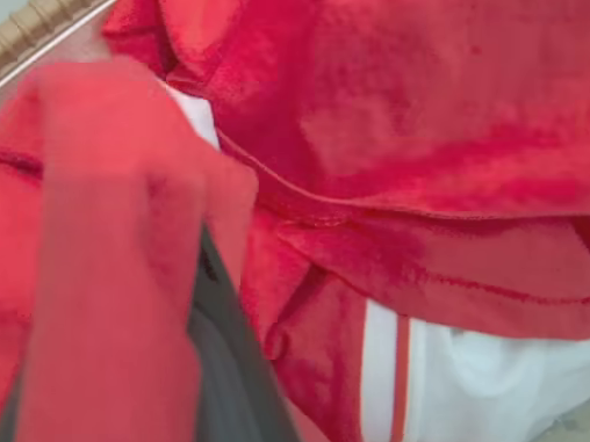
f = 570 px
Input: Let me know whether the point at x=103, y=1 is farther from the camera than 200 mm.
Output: No.
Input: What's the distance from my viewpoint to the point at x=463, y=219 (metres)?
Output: 0.187 m.
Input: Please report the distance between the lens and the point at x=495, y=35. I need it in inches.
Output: 6.5 in.
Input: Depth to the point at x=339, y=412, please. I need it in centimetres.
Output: 18.3 cm.
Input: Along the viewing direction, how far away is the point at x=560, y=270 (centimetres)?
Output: 19.4 cm.
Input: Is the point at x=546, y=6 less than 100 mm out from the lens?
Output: No.
